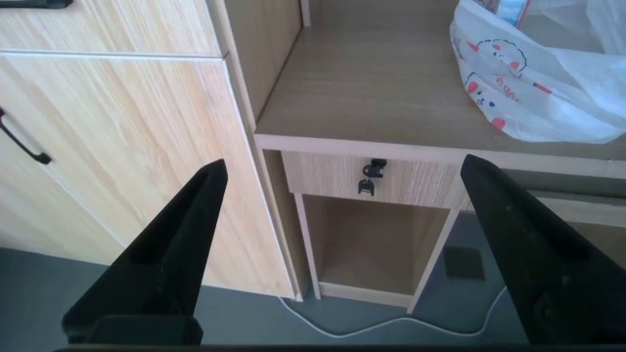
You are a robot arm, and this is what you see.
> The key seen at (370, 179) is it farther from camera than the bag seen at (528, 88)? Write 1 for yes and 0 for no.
1
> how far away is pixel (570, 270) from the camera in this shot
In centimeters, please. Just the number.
8
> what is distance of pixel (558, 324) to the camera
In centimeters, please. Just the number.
8
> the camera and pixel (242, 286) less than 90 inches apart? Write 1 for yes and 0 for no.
1
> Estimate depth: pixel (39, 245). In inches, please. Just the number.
38
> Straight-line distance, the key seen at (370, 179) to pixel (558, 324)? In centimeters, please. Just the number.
42
